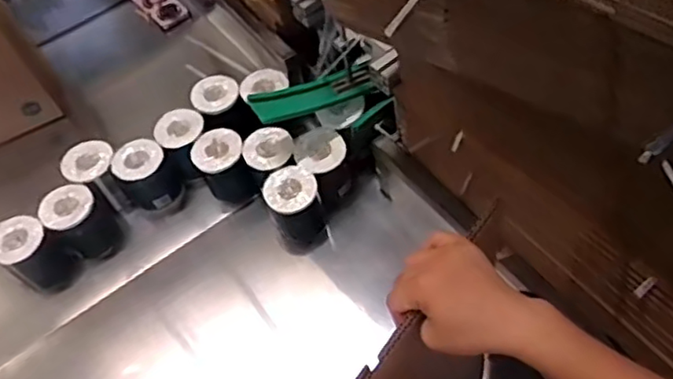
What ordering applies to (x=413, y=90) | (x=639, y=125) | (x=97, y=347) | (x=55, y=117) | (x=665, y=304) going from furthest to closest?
(x=55, y=117), (x=97, y=347), (x=413, y=90), (x=665, y=304), (x=639, y=125)

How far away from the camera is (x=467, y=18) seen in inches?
26.40

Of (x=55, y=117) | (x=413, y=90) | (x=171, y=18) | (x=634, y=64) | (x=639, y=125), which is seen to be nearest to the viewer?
(x=634, y=64)

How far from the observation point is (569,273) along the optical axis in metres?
0.842

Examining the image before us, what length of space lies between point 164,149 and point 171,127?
4.7cm

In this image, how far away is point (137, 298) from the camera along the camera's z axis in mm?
1124

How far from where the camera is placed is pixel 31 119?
4.420 feet

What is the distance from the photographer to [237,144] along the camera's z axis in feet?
3.792

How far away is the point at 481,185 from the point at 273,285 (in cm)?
44.1

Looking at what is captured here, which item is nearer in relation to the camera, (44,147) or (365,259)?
(365,259)

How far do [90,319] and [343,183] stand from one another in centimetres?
50.1

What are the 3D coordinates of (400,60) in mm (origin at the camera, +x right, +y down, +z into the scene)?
(96, -190, 923)

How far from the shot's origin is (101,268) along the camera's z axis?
1184 millimetres

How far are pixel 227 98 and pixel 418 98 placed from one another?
44.3 centimetres

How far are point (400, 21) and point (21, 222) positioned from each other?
0.757m

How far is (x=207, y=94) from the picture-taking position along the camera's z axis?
1.228 metres

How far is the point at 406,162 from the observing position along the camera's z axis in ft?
3.376

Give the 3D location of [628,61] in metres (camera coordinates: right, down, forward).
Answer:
(0.274, -0.120, 0.564)

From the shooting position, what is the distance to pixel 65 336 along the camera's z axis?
1091mm

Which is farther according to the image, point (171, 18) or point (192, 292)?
point (171, 18)

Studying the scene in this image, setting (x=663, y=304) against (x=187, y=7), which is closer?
(x=663, y=304)

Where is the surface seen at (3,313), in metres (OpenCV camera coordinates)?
(-0.653, 0.247, 1.280)

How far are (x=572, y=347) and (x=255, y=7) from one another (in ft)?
3.166
